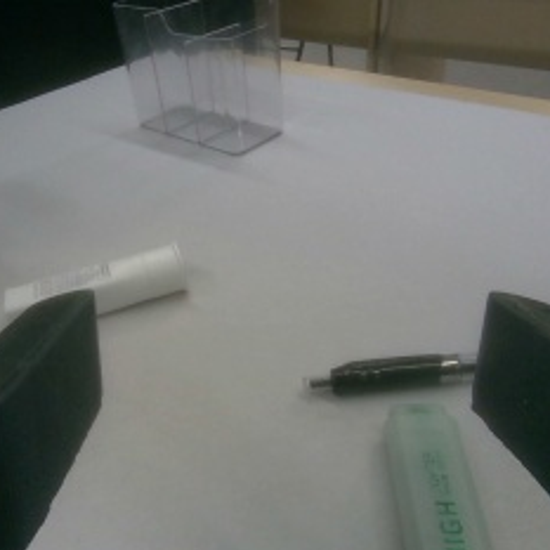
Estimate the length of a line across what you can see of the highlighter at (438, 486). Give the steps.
Real size ≈ 2.5 cm
Endpoints: (394, 499), (471, 478)
Apparent size = √((471 − 394)² + (499 − 478)²) = 80 px
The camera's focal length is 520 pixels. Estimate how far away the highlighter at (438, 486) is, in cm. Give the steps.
Depth = focal length × real size ÷ apparent size = 520 × 2.5 ÷ 80 = 16.2 cm
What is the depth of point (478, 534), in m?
0.15
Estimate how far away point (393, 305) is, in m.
0.25
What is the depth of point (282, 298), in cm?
26.3
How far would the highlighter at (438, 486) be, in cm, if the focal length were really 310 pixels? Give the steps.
Depth = focal length × real size ÷ apparent size = 310 × 2.5 ÷ 80 = 9.7 cm
